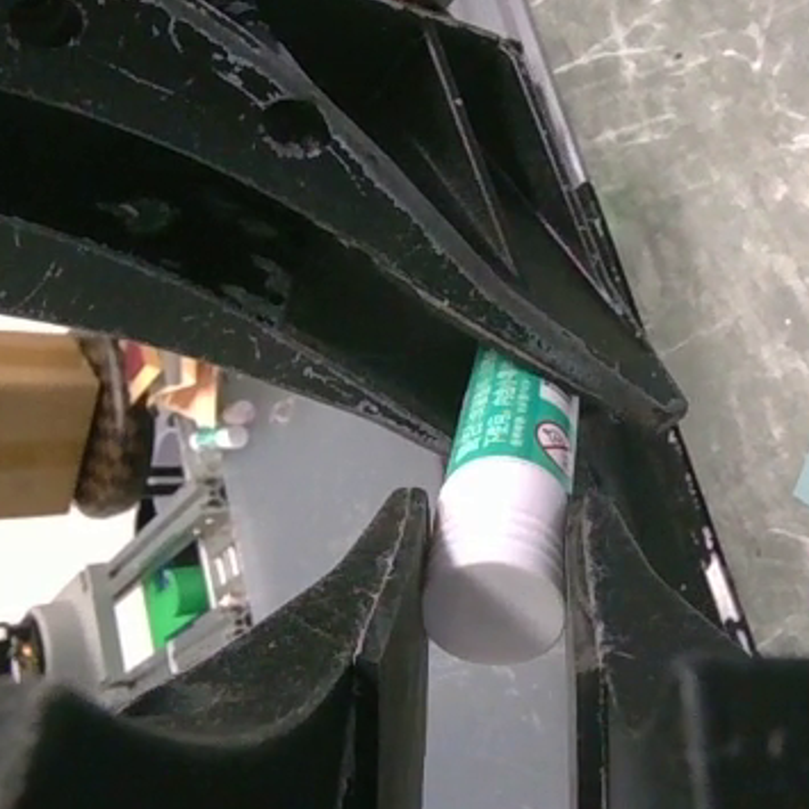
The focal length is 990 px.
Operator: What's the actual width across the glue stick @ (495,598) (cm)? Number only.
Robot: 1.8
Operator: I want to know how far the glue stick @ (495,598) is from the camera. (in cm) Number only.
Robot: 13.1
